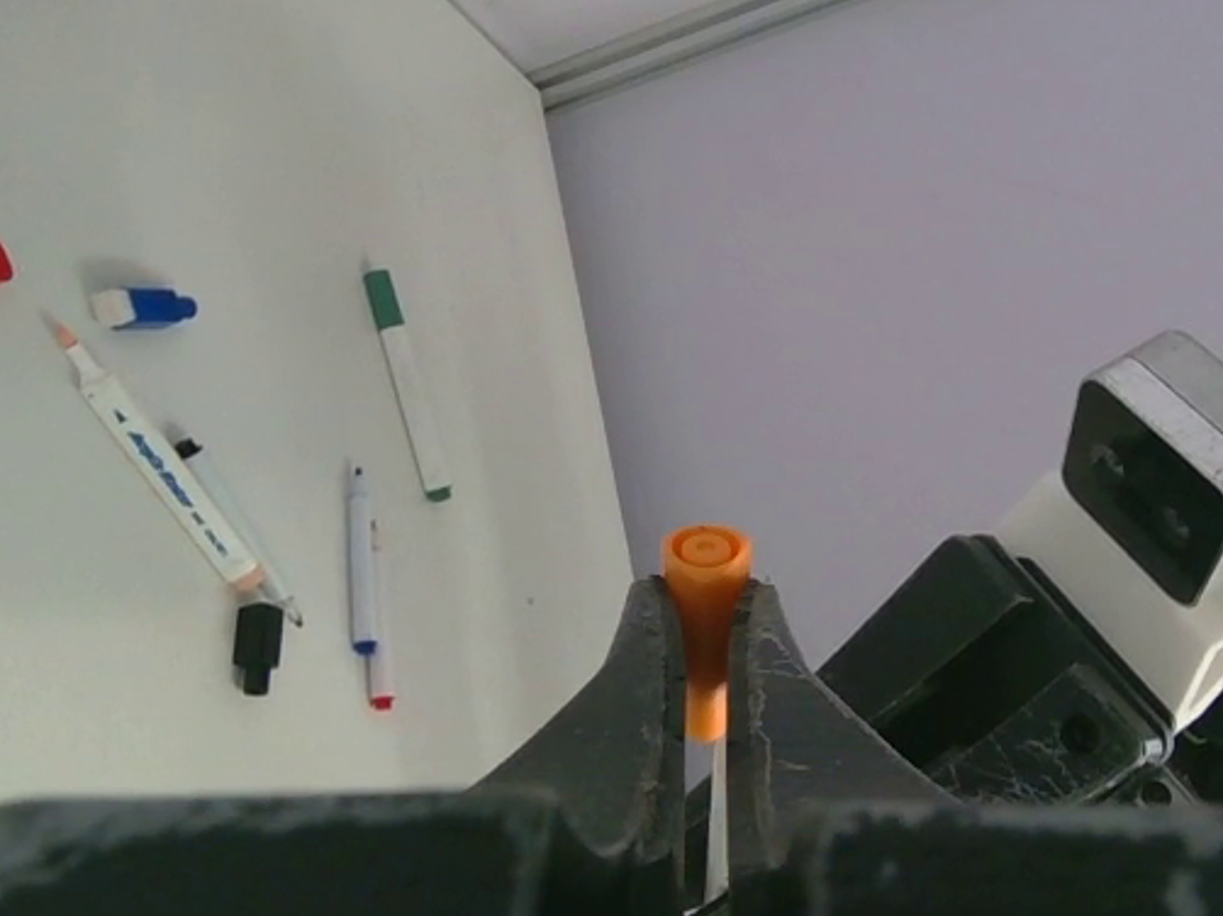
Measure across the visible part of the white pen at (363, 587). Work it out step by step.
True size ≈ 11.0 cm
Edge pixels: (352, 469), (376, 709)
Size in pixels = √((376 − 352)² + (709 − 469)²) = 241 px
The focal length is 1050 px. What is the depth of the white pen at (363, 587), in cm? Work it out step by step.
Depth = focal length × true size ÷ size in pixels = 1050 × 11.0 ÷ 241 = 47.9 cm
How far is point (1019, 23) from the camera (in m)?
0.804
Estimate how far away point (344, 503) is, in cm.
47.3
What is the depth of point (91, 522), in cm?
34.0
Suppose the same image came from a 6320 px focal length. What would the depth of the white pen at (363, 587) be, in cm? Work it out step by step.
Depth = focal length × true size ÷ size in pixels = 6320 × 11.0 ÷ 241 = 288.5 cm
